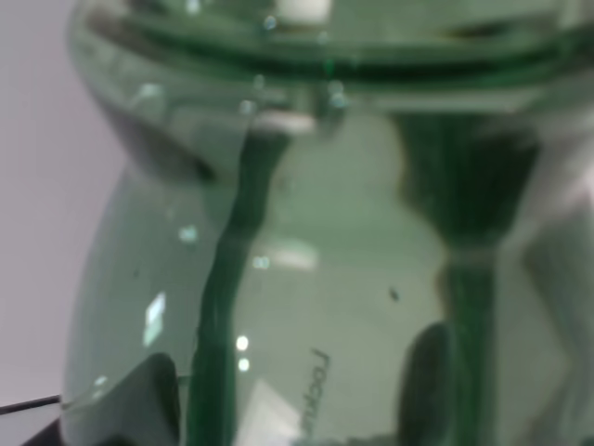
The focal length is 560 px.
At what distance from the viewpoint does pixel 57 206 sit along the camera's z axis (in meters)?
0.22

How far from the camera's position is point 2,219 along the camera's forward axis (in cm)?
21.2

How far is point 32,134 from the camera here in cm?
20.4

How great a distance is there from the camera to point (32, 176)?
21.0cm

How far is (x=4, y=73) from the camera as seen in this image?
0.19m

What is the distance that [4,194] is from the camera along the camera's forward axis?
0.21 m

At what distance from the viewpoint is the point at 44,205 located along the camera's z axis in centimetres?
21.7

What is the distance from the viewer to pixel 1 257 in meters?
0.22
